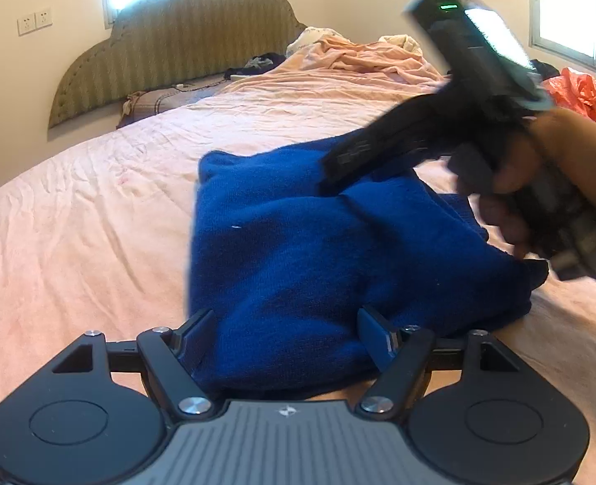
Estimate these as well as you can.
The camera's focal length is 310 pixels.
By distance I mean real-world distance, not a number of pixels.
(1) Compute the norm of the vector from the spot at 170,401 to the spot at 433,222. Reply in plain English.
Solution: The estimated distance from the spot at 433,222 to the spot at 170,401 is 19.9 cm.
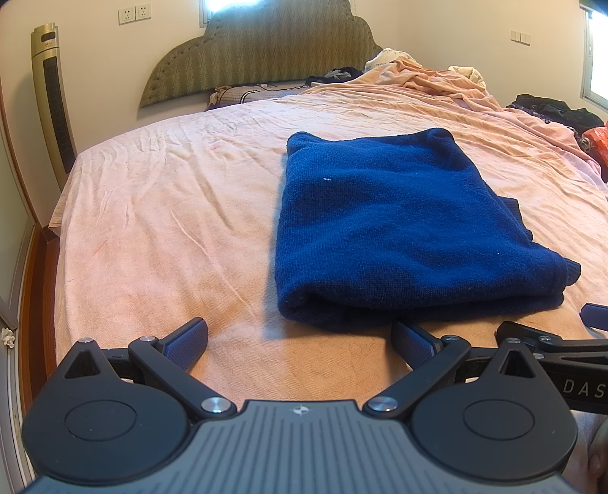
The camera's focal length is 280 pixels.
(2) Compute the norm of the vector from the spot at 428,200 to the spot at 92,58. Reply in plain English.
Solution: The estimated distance from the spot at 92,58 to the spot at 428,200 is 153.9 cm.
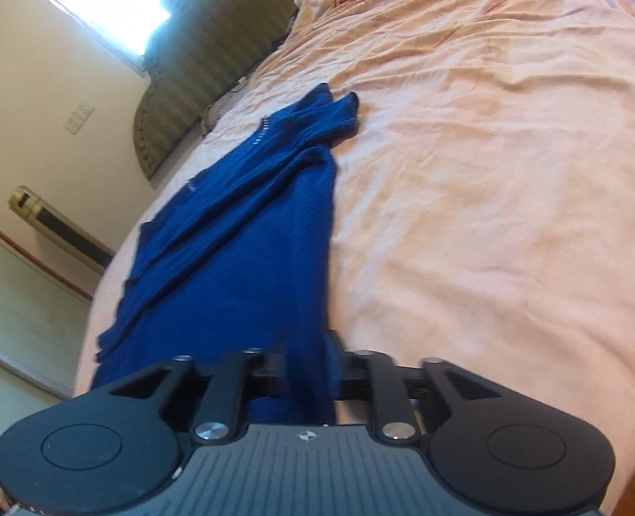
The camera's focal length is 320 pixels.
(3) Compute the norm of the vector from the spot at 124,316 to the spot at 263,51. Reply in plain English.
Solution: The estimated distance from the spot at 263,51 to the spot at 124,316 is 164.9 cm.
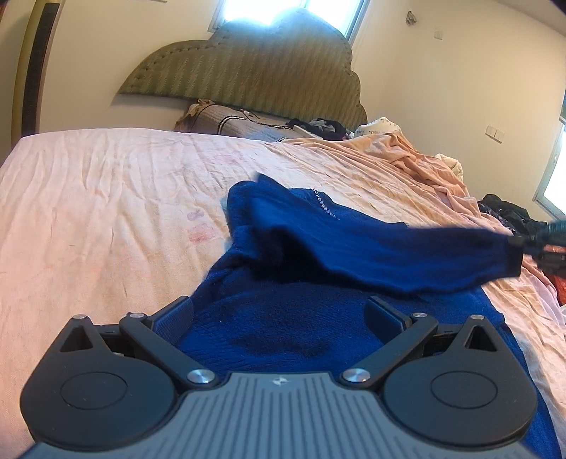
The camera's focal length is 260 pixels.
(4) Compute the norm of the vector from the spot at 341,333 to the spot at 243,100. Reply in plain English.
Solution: The estimated distance from the spot at 243,100 to the spot at 341,333 is 150.1 cm.
